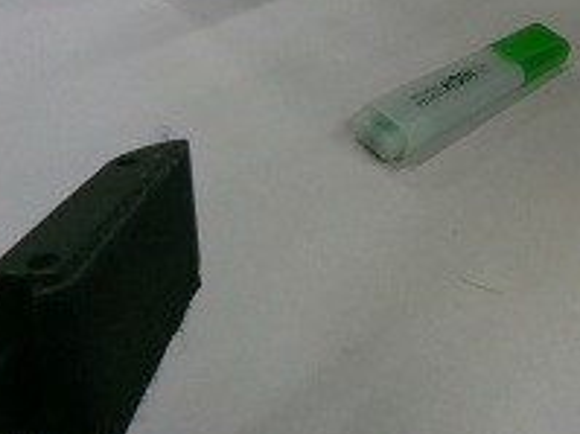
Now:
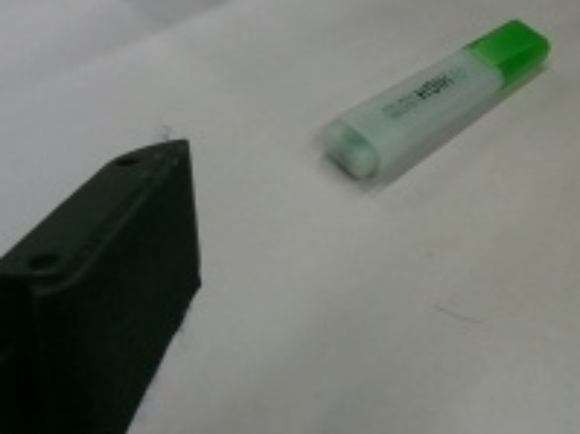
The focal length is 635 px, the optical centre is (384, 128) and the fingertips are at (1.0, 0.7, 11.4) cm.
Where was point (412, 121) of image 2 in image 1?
[438, 109]
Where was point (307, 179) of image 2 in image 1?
[338, 160]
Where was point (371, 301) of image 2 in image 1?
[398, 270]
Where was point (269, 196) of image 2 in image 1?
[302, 174]
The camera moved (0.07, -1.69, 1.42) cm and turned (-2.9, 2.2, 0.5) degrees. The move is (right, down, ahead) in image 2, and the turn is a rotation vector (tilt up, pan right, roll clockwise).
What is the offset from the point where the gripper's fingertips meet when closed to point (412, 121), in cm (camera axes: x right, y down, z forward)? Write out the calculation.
Match in image 1: (438, 109)
Lens distortion: small
Corrected for the turn = (438, 109) rotated by (2.9, -2.2, -0.5) degrees = (413, 76)
Disparity in y = 76 - 121 = -45 px
Pixels from centre = 76 - 128 = -52 px
Depth = (focal length × move down - pixels from centre × move ahead) / disparity = (635 × (-1.69) - (-52) × 1.42) / (-45) = (-1073.15 - (-73.84)) / (-45) = -999.31 / (-45) = 22.2 cm
Right of the camera = (x - centre x) × depth / focal length = (412 - 384) × 22.2 / 635 = 1.0 cm
Down from the camera = (y - centre y) × depth / focal length = (121 - 128) × 22.2 / 635 = -0.2 cm
Offset = (right, down, depth) - fingertips = (1.0, -0.2, 22.2) - (1.0, 0.7, 11.4) = (0.0, -0.9, 10.8) cm
Would closing now pinch that exact spot? no
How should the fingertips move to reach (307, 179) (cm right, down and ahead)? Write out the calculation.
Match in image 1: (338, 160)
Lens distortion: small
Corrected for the turn = (338, 160) rotated by (2.9, -2.2, -0.5) degrees = (314, 128)
Disparity in y = 128 - 179 = -51 px
Pixels from centre = 128 - 128 = 0 px
Depth = (focal length × move down - pixels from centre × move ahead) / disparity = (635 × (-1.69) - 0 × 1.42) / (-51) = (-1073.15 - 0) / (-51) = -1073.15 / (-51) = 21.0 cm
Right of the camera = (x - centre x) × depth / focal length = (307 - 384) × 21.0 / 635 = -2.5 cm
Down from the camera = (y - centre y) × depth / focal length = (179 - 128) × 21.0 / 635 = 1.7 cm
Offset = (right, down, depth) - fingertips = (-2.5, 1.7, 21.0) - (1.0, 0.7, 11.4) = (-3.5, 1.0, 9.6) cm
Would closing now pinch that exact spot? no
